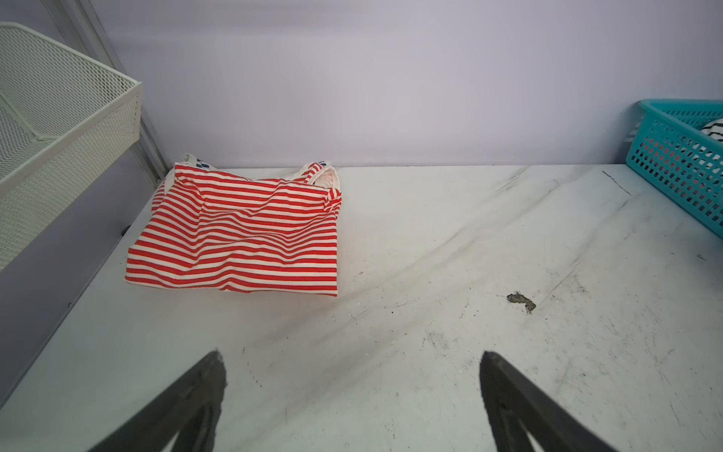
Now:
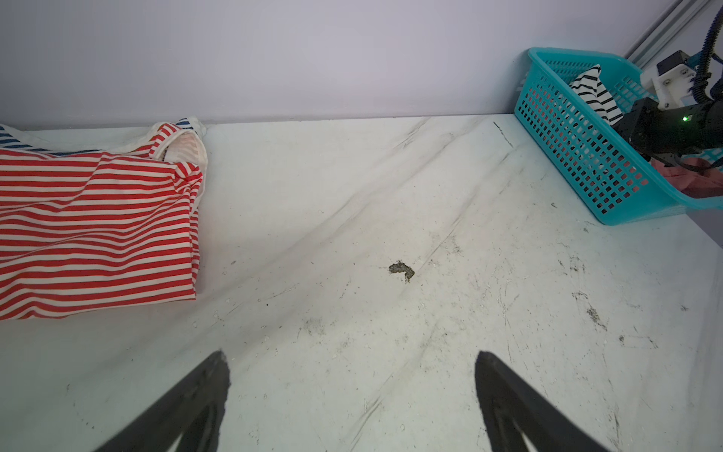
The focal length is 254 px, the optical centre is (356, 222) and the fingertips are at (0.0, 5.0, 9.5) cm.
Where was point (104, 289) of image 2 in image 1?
[280, 273]
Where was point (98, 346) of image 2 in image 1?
[263, 322]
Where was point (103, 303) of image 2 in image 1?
[278, 285]
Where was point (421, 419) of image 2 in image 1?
out of view
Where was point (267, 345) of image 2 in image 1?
[395, 348]
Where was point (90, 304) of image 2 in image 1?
[270, 284]
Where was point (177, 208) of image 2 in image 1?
[327, 221]
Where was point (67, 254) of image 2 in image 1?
[259, 245]
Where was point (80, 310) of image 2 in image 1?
[262, 287]
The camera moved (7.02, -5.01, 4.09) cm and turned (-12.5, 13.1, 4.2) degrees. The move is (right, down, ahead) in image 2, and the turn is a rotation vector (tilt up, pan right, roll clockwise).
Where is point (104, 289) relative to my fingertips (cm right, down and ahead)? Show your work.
Same point in image 1: (280, 273)
Lens distortion: small
Without the rotation = (280, 273) rotated by (12.5, -13.1, -4.2) degrees = (216, 227)
Disparity in x = 216 - 104 = 112 px
Pixels from centre = 216 - 356 = -140 px
Depth = (focal length * move right - pixels from centre * move ahead) / disparity = (254 * 7.02 - (-140) * 4.09) / 112 = (1783.08 - (-572.6)) / 112 = 2355.68 / 112 = 21.0 cm
Right of the camera ~ -21.0 cm
Down from the camera ~ 5.2 cm
From the fingertips = (right, down, depth) - fingertips = (-21.0, 5.2, 21.0) - (0.0, 5.0, 9.5) = (-21.0, 0.2, 11.5) cm
Would the fingertips close on that exact spot? no
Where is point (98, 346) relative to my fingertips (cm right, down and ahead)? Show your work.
Same point in image 1: (263, 322)
Lens distortion: small
Without the rotation = (263, 322) rotated by (12.5, -13.1, -4.2) degrees = (205, 278)
Disparity in x = 205 - 98 = 107 px
Pixels from centre = 205 - 356 = -151 px
Depth = (focal length * move right - pixels from centre * move ahead) / disparity = (254 * 7.02 - (-151) * 4.09) / 107 = (1783.08 - (-617.59)) / 107 = 2400.67 / 107 = 22.4 cm
Right of the camera ~ -22.9 cm
Down from the camera ~ 10.3 cm
From the fingertips = (right, down, depth) - fingertips = (-22.9, 10.3, 22.4) - (0.0, 5.0, 9.5) = (-22.9, 5.3, 12.9) cm
Would the fingertips close on that exact spot? no
